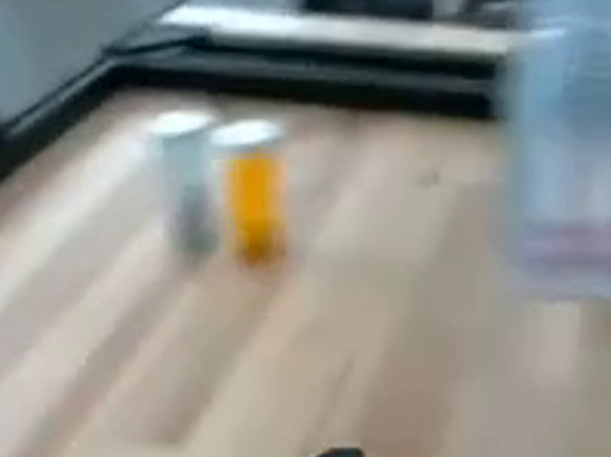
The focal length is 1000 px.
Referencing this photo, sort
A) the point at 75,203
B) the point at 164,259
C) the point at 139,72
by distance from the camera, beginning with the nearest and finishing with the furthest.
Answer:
1. the point at 164,259
2. the point at 75,203
3. the point at 139,72

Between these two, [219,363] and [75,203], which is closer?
[219,363]

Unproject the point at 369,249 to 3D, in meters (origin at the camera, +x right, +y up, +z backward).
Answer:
(0.033, -0.011, -0.503)

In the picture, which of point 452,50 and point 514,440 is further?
point 452,50

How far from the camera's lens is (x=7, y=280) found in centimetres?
49.7

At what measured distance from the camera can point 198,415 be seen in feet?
1.295

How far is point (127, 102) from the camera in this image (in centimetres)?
69.7

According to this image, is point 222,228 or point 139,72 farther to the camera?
point 139,72

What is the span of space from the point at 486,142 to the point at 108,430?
320mm

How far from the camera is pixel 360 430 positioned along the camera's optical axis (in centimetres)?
37.8

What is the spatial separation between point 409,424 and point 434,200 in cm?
19.5

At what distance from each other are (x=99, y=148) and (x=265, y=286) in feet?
0.655

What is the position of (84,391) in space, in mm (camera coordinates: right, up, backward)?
(-87, -66, -412)

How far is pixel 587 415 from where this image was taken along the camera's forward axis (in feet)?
1.233

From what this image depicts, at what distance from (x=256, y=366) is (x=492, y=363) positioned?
9.9 centimetres

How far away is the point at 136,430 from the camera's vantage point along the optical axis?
1.272 ft

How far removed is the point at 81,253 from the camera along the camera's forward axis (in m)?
0.515

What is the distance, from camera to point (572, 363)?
406 mm

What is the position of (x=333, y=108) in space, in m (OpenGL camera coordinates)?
(0.020, 0.078, -0.674)

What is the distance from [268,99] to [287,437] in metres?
0.348

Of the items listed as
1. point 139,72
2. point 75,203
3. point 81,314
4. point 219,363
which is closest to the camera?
point 219,363

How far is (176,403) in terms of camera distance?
0.402m

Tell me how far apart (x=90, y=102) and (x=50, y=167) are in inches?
3.35
